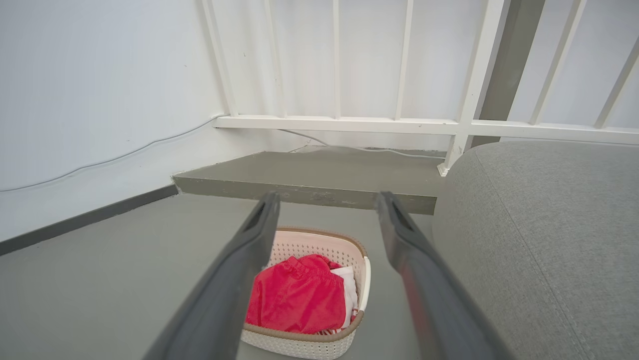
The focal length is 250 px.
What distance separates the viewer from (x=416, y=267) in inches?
2.84

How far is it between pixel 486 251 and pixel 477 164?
0.18 meters

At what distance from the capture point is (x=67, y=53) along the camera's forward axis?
0.63 m

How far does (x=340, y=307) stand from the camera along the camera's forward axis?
0.46 metres

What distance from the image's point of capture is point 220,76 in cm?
83.8

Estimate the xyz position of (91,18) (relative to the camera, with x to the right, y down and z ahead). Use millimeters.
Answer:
(-618, -433, 620)

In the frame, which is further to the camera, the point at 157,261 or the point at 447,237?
the point at 157,261

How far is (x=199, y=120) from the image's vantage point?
0.89 m

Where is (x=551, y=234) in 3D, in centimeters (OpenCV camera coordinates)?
(26.3, 6.3, 27.0)

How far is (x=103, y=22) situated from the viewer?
0.64m

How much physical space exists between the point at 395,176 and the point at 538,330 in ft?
2.13

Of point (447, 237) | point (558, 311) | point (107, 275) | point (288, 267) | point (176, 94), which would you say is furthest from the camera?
point (176, 94)

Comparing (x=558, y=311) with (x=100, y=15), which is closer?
(x=558, y=311)

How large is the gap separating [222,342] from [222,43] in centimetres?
95.4

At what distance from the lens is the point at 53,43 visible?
60.0 centimetres

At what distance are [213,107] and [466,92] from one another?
33.06 inches

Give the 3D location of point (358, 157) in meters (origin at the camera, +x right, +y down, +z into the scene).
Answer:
(0.155, -0.084, 0.985)

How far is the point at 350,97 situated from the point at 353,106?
1.66 inches

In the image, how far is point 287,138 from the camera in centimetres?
112.0

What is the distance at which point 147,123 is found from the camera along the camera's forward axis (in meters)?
0.81

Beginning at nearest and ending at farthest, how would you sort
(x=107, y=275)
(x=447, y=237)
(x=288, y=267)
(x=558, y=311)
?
(x=558, y=311)
(x=447, y=237)
(x=288, y=267)
(x=107, y=275)

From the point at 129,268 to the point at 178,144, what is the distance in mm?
435
